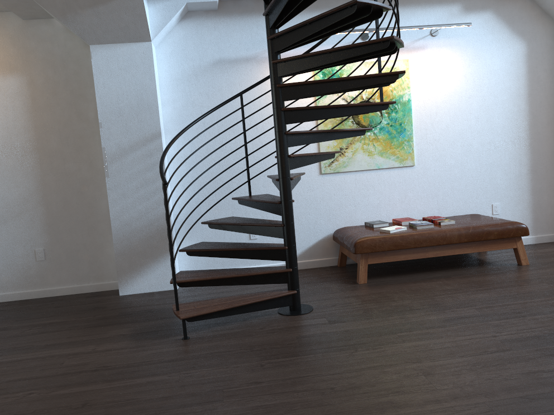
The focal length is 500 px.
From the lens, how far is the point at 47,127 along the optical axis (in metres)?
5.19

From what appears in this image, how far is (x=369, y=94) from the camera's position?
5.55 m

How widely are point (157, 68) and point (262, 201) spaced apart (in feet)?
6.74

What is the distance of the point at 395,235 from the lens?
4.83 metres

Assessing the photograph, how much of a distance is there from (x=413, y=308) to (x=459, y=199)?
2299 millimetres

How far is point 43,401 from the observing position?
9.36 feet

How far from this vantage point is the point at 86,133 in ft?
17.2

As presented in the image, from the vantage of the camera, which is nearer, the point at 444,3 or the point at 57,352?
the point at 57,352

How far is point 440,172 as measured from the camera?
5.74m

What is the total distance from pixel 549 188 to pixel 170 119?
177 inches

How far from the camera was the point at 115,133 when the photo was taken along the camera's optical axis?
4.99 metres

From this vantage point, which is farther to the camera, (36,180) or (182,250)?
(36,180)

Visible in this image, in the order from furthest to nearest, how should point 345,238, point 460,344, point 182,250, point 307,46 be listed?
1. point 307,46
2. point 345,238
3. point 182,250
4. point 460,344

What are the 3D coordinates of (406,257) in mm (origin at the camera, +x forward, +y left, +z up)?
(4868, -1270, -491)

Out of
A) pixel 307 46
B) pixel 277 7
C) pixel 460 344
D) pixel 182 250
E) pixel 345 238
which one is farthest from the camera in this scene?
pixel 307 46

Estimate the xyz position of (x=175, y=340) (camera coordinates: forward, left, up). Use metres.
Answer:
(3.68, 0.76, -0.99)

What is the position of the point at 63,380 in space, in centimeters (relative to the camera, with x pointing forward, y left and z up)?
(312, 135, -110)

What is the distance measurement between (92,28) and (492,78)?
4358 mm

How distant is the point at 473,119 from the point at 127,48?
3.89 meters

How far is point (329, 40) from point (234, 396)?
405 centimetres

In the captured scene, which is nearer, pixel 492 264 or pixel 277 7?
pixel 277 7

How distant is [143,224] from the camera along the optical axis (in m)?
5.10

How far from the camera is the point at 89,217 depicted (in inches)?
209
